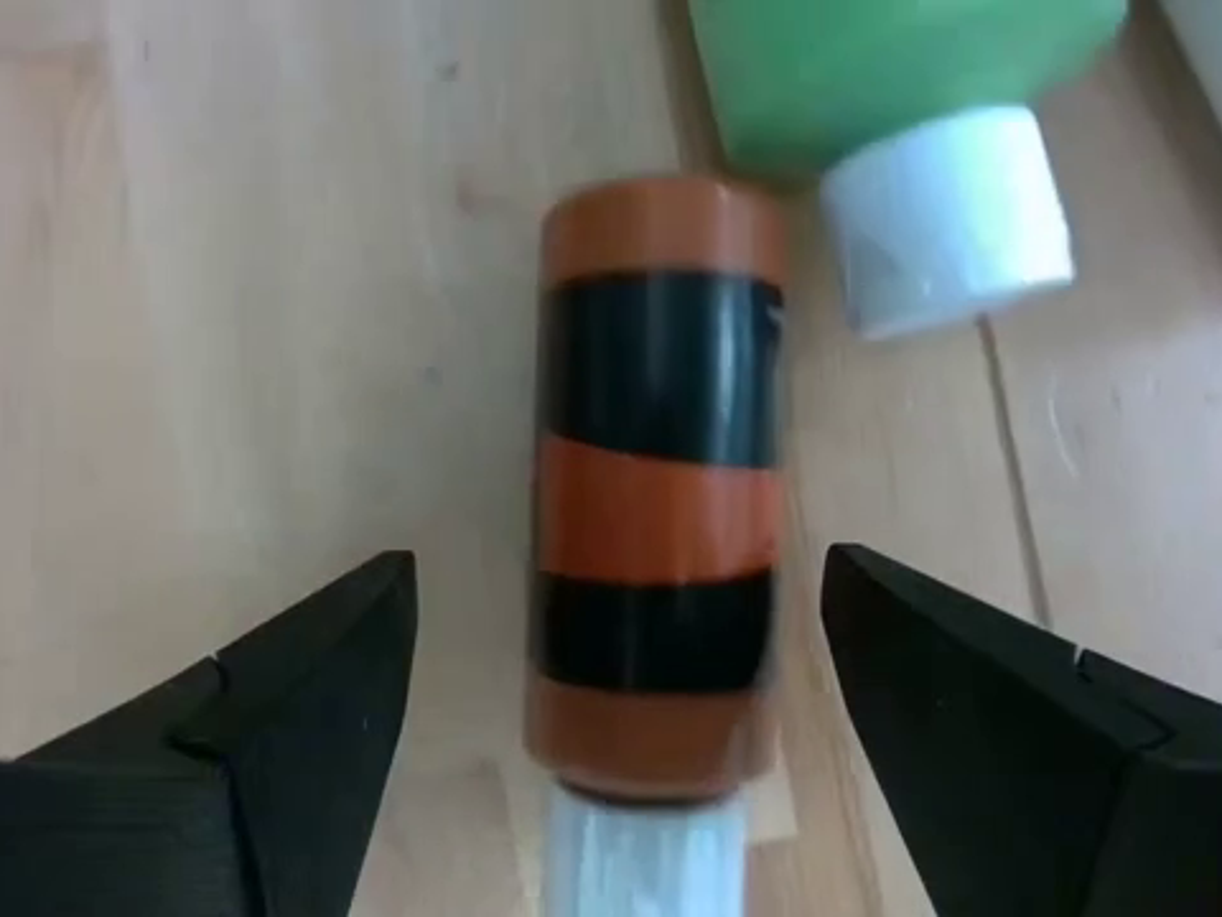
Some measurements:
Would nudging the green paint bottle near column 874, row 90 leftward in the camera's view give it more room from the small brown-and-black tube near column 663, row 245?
no
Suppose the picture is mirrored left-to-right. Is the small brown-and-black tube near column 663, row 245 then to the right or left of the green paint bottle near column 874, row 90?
right
